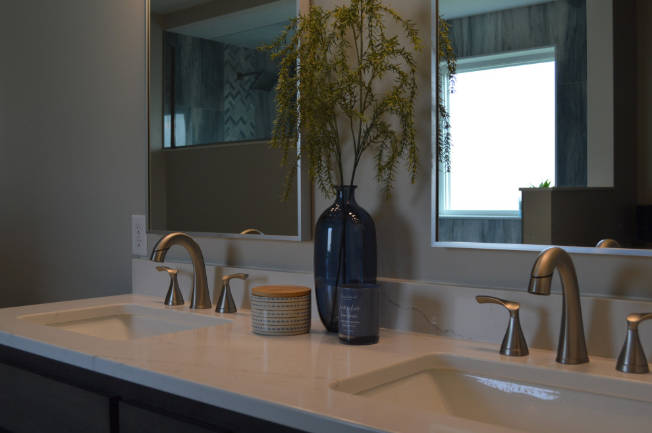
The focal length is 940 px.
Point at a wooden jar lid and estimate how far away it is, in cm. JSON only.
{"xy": [280, 291], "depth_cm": 175.9}
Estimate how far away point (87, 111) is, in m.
2.505
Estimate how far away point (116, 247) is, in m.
2.457
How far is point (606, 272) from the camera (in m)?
1.545
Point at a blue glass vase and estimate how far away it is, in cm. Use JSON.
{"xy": [342, 253], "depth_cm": 171.5}
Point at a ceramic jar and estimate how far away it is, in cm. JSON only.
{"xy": [280, 310], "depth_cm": 171.2}
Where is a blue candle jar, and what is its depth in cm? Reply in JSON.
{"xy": [358, 313], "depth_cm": 161.9}
